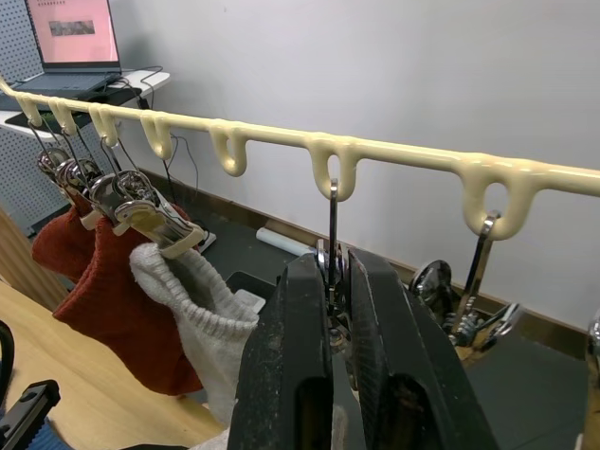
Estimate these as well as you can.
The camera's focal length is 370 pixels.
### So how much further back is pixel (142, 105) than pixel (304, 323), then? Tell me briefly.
Depth difference is 90.3 centimeters.

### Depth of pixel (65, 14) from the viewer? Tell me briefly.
The camera is 106.3 centimeters from pixel (65, 14).

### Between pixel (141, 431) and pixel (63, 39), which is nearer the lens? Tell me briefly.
Looks like pixel (141, 431).

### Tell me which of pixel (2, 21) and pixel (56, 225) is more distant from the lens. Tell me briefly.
Probably pixel (2, 21).

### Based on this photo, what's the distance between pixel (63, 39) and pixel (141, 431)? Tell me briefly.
~119.8 centimeters

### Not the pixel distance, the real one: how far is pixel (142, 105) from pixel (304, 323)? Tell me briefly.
Close to 104.9 centimeters.

